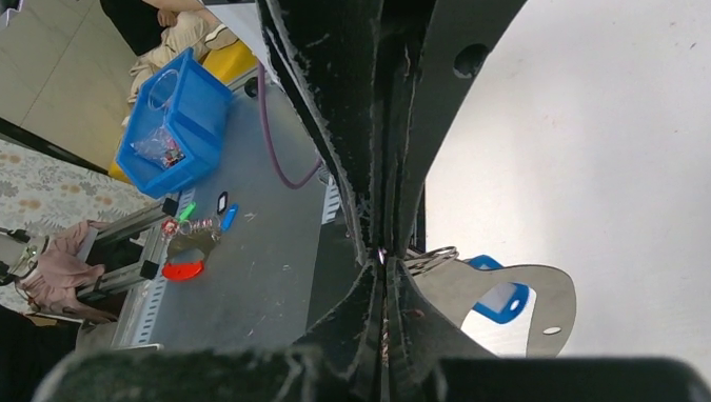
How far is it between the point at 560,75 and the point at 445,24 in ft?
1.389

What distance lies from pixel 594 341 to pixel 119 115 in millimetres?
2910

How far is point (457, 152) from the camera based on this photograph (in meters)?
0.492

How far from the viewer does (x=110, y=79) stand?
2.735 m

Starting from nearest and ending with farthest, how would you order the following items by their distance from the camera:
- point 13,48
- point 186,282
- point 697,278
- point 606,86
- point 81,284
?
1. point 697,278
2. point 606,86
3. point 186,282
4. point 81,284
5. point 13,48

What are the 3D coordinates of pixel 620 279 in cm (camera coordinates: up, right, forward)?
(-6.0, 20.2, 32.7)

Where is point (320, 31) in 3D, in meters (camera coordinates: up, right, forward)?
(0.031, -0.006, 0.085)

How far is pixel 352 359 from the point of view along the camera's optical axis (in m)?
0.071

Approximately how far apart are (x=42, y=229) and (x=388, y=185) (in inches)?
101.40

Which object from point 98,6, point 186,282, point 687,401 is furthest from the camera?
point 98,6

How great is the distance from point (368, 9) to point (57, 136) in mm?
2822

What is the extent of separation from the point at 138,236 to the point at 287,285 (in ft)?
1.599

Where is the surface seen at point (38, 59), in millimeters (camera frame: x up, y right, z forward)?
(722, -1612, 2458)

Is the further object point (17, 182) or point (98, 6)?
point (98, 6)

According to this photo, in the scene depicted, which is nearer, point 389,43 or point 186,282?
point 389,43

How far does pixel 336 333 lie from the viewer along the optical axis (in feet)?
0.283

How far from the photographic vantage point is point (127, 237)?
3.037 feet

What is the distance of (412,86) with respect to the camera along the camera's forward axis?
0.333 feet

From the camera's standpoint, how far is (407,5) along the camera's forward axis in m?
0.087

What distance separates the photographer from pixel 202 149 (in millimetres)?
811

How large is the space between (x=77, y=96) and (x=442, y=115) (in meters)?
2.935

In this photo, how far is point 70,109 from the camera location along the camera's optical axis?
2.518m

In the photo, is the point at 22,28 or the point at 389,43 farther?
the point at 22,28
